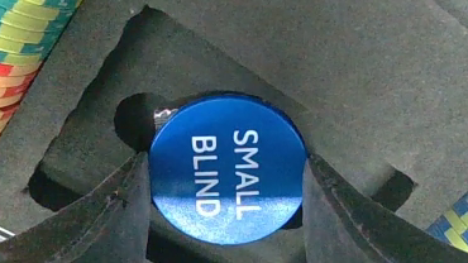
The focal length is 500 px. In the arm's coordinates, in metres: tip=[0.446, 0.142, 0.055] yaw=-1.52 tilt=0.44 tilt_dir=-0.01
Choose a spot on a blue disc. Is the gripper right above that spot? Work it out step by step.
Blue disc: pixel (229, 156)
Spot straight below the gripper: (227, 166)
Gap right in the image ≈ 0.000 m
Gap up in the image ≈ 0.008 m
Image right, in the arm's axes = (cos(yaw), sin(yaw)) = (cos(-1.52), sin(-1.52)) = (0.051, -0.999)
Image up, in the arm's axes = (-sin(yaw), cos(yaw)) = (0.999, 0.051)
Move = gap right × image right + gap up × image up = 0.000 × (0.051, -0.999) + 0.008 × (0.999, 0.051) = (0.008, 0.000) m
Target = tip + move = (0.446, 0.142) + (0.008, 0.000) = (0.454, 0.142) m
Distance to move = √(0.008² + 0.000²) = 0.008 m
Lined up (within 0.02 m)? 0.008 < 0.02, so yes
